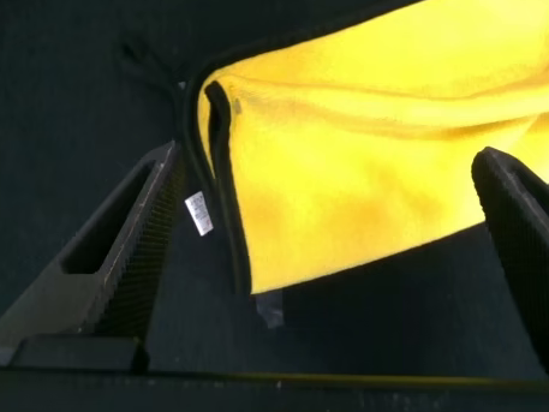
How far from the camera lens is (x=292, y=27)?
0.245 m

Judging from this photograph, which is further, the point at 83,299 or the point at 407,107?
the point at 407,107

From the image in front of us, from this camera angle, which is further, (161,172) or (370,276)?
(370,276)

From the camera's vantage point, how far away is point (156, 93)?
0.765 feet

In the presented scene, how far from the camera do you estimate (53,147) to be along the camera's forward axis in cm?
22.5

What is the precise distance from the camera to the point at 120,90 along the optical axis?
231 mm

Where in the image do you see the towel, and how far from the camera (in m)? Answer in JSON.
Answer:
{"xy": [407, 143], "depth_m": 0.233}

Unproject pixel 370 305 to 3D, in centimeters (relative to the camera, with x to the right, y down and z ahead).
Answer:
(6.2, 6.4, 25.0)

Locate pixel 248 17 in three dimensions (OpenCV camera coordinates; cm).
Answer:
(-1.6, -11.8, 24.1)

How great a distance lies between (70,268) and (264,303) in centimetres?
16.9

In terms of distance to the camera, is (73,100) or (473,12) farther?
(473,12)

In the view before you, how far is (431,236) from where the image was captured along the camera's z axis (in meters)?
0.228

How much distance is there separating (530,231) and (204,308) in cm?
18.6

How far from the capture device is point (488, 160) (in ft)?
0.377

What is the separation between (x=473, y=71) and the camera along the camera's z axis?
0.246 m

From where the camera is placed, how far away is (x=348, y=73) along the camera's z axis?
9.43 inches

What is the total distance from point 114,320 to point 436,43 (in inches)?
9.88

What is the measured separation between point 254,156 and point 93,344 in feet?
0.553
